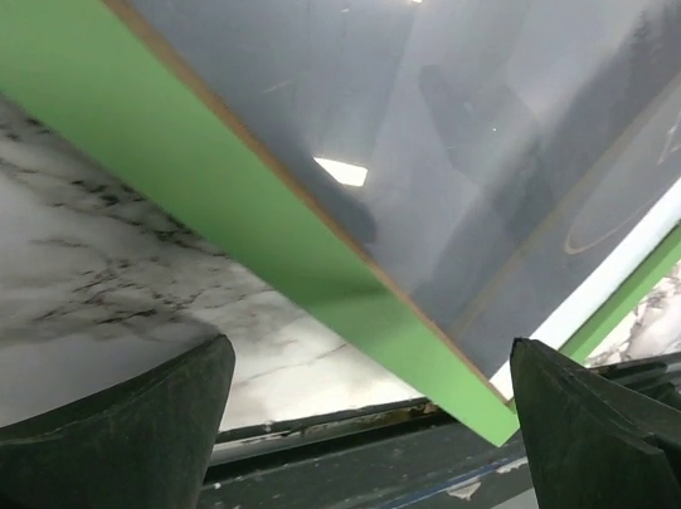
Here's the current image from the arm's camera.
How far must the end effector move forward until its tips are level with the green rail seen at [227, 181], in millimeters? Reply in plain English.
The remaining forward travel before the fingers are even with the green rail seen at [227, 181] is 6 mm.
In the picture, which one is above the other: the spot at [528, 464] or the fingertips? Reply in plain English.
In the picture, the fingertips are above the spot at [528, 464].
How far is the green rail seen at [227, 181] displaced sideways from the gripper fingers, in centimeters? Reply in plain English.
Laterally, the green rail seen at [227, 181] lies away from the gripper tips by 3.0 cm left.
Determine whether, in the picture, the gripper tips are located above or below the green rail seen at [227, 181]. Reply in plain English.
The gripper tips appear below the green rail seen at [227, 181] in the picture.
